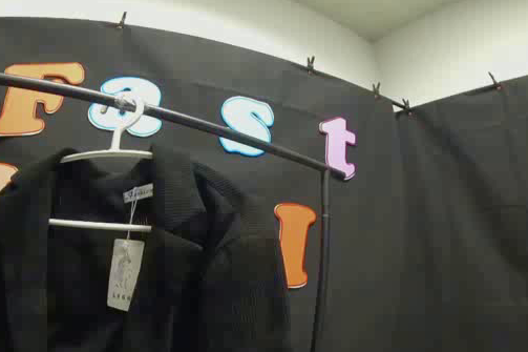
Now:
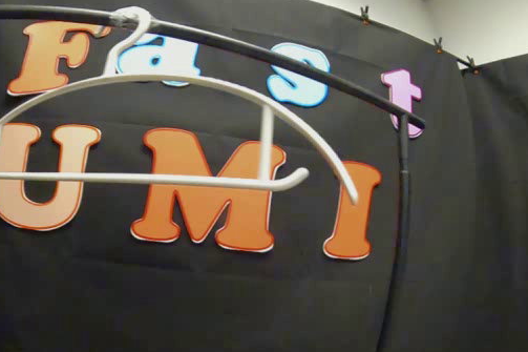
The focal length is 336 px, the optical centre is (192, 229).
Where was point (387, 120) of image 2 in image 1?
[316, 172]
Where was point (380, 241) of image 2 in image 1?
[313, 271]
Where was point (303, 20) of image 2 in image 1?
[255, 72]
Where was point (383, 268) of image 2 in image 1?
[312, 293]
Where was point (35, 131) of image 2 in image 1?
[11, 171]
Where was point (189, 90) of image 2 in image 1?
[151, 142]
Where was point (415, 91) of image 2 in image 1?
[349, 137]
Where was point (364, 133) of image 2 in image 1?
[300, 178]
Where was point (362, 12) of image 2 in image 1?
[308, 62]
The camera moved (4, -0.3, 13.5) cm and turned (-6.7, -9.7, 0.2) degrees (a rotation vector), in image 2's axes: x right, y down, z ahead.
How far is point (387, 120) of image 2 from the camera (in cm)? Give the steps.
In image 1: (316, 172)
Lens distortion: too large to triangulate
Depth by eye ≈ 93.5 cm
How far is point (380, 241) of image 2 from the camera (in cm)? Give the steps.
In image 1: (313, 271)
Lens distortion: too large to triangulate
Depth by eye ≈ 91.8 cm
